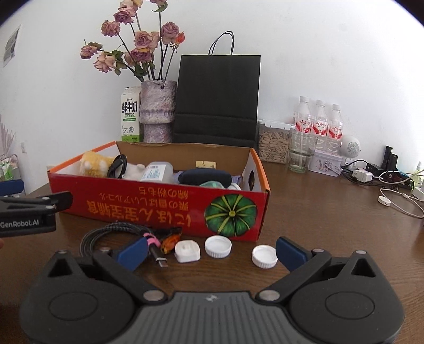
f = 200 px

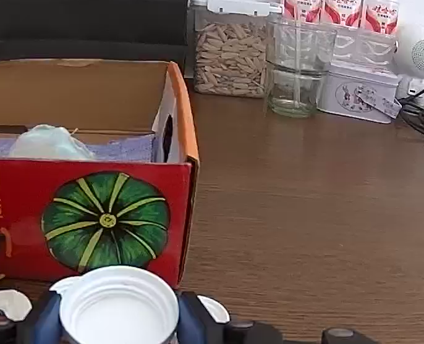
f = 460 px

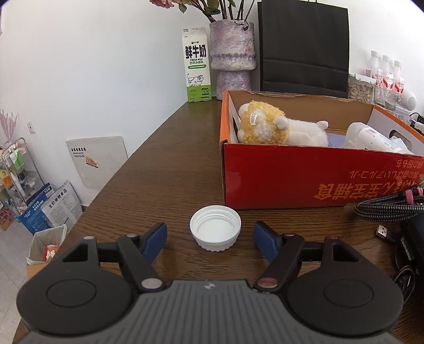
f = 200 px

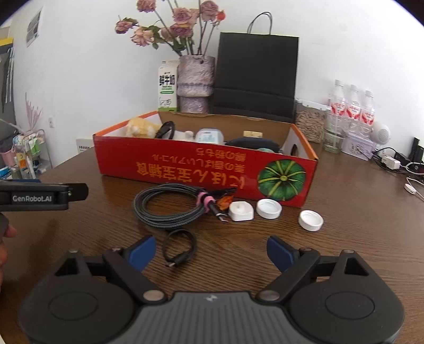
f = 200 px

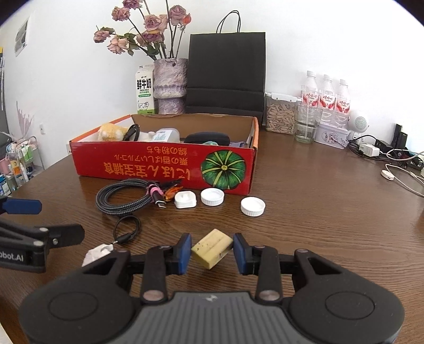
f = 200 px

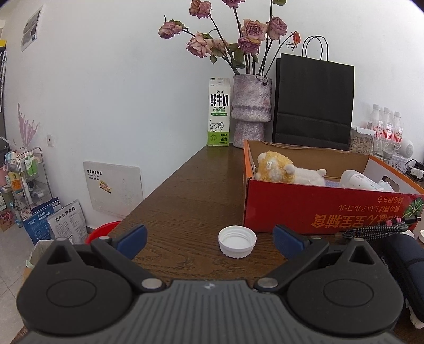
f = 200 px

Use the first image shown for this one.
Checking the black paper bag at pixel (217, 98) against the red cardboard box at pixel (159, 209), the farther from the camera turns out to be the black paper bag.
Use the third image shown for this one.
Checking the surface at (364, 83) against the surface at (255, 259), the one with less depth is the surface at (255, 259).
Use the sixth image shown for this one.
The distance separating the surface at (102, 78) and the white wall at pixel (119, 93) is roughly 15 centimeters.
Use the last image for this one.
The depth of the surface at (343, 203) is 20 centimeters.
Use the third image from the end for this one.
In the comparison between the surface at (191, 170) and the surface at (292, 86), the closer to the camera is the surface at (191, 170).
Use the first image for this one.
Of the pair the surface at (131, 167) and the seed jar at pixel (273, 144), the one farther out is the seed jar at pixel (273, 144).
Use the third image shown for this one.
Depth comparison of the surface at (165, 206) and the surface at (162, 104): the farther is the surface at (162, 104).
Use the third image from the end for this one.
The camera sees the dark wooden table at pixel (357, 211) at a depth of 25 centimeters.
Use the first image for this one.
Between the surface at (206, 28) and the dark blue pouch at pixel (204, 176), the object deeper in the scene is the surface at (206, 28).
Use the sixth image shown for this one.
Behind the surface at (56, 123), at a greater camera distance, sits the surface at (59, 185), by 20 centimeters.
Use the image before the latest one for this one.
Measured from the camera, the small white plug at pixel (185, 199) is 25 centimeters away.
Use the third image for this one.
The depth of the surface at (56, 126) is 85 centimeters.
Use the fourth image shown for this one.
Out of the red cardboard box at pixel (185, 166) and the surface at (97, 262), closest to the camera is the surface at (97, 262).
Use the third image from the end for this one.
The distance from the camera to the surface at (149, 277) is 15 centimeters.
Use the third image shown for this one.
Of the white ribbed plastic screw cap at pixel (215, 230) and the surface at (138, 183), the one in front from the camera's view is the white ribbed plastic screw cap at pixel (215, 230).
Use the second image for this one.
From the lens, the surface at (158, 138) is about 38 centimeters away.
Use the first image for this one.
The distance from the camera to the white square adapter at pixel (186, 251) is 21 centimeters.
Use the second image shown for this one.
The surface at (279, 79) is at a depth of 56 centimeters.
